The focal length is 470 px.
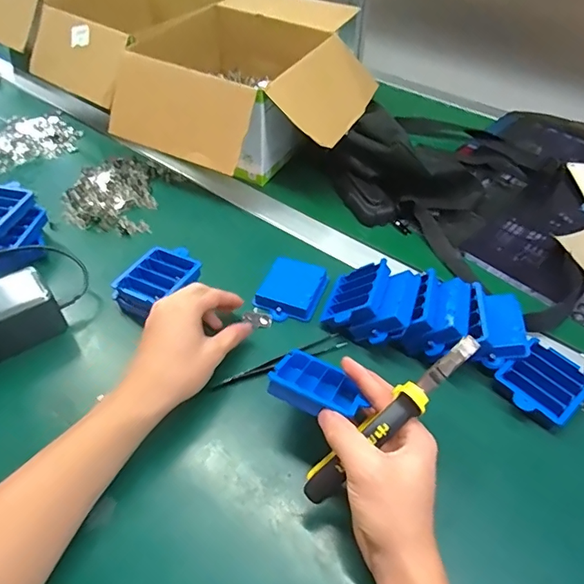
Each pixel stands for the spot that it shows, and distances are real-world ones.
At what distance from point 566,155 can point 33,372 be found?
2.431 ft

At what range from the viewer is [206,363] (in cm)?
39.3

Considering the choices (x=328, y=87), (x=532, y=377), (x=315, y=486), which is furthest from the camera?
(x=328, y=87)

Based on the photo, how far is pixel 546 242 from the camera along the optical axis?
1.832 feet

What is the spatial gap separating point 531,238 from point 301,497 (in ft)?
1.34

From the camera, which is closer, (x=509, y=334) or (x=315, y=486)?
(x=315, y=486)

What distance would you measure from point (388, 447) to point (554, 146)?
1.938ft

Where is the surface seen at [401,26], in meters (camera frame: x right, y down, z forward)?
(0.341, -0.825, 1.465)

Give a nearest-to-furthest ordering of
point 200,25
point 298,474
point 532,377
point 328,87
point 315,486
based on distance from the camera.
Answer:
point 315,486
point 298,474
point 532,377
point 328,87
point 200,25

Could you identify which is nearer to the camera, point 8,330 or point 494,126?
point 8,330

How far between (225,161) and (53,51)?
365 millimetres

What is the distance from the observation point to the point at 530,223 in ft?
1.92

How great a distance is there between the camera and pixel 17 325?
0.43m

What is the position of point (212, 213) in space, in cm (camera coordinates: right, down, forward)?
(-10.0, -9.9, 59.4)

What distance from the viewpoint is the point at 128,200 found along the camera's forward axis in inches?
23.54

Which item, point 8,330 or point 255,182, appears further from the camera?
point 255,182

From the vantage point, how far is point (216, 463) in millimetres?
380

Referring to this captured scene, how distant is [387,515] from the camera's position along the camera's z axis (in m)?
0.29

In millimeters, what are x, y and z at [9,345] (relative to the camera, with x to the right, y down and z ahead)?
(-260, 49, 436)

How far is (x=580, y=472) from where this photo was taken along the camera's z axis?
38.0cm

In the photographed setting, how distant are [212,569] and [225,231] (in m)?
0.36

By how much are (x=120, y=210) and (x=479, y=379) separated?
0.46 metres

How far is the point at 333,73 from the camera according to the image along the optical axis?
608 millimetres
